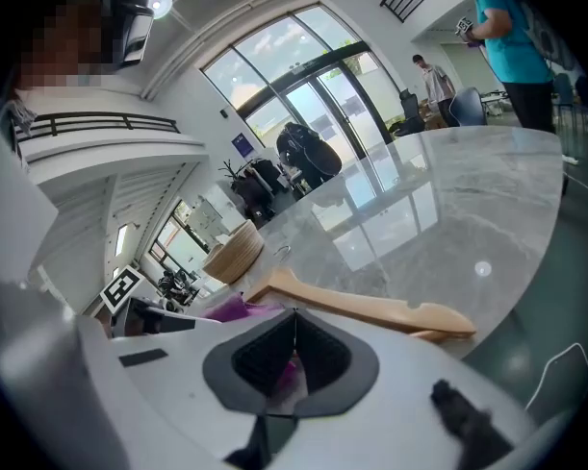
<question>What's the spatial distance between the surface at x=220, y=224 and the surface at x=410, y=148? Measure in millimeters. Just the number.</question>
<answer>3451</answer>
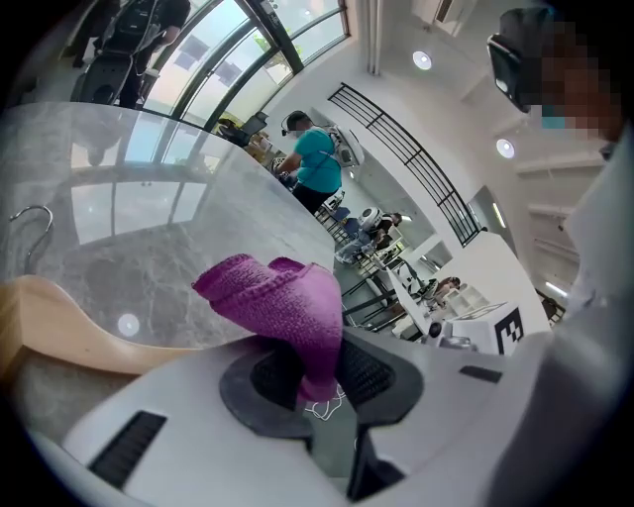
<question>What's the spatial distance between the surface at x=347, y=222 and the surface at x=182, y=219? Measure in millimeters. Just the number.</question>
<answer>4163</answer>
